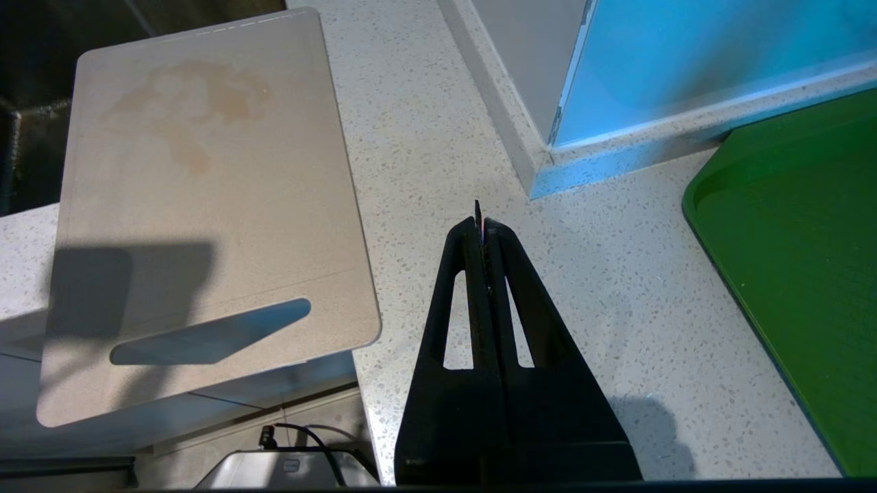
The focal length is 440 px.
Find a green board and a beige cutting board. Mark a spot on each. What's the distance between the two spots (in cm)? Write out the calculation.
Green board: at (795, 274), depth: about 33.9 cm
Beige cutting board: at (199, 206), depth: about 38.2 cm
Difference across the image: about 49.1 cm
Depth difference = 38.2 - 33.9 = 4.3 cm
Straight-line distance = sqrt(difference across the image^2 + depth difference^2) = sqrt(49.1^2 + 4.3^2) = 49.3 cm
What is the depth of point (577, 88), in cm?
28.7
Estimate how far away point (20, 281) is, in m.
0.360
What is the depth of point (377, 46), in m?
0.456
